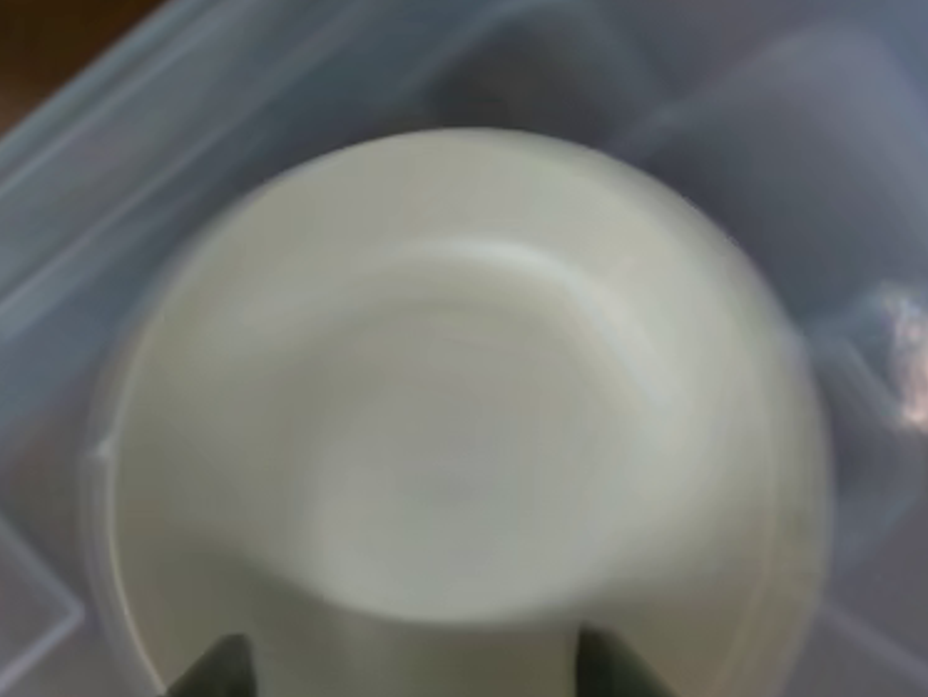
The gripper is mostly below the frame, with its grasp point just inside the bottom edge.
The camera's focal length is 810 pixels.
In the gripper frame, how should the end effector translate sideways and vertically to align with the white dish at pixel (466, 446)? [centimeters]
Right: 2.2 centimeters and down: 6.0 centimeters
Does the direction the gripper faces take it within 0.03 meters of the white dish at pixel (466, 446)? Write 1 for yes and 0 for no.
0
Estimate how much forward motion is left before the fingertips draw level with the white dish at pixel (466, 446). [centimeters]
Approximately 16.5 centimeters
